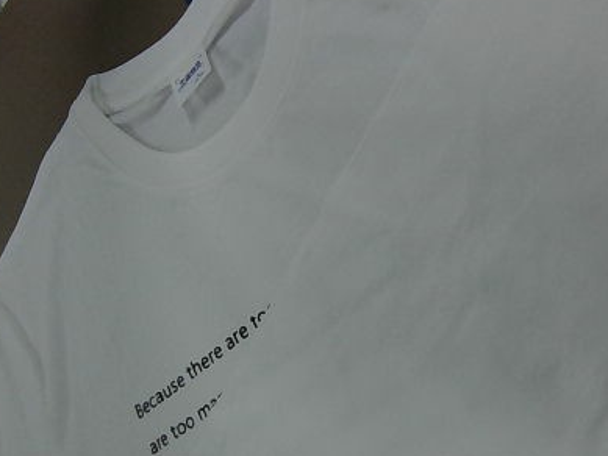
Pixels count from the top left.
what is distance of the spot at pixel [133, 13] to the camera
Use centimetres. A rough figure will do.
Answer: 45 centimetres
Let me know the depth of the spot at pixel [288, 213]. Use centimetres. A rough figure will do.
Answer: 37 centimetres
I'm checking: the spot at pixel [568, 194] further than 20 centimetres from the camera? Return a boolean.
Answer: true
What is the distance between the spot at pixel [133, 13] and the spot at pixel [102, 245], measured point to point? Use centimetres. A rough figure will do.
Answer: 14 centimetres
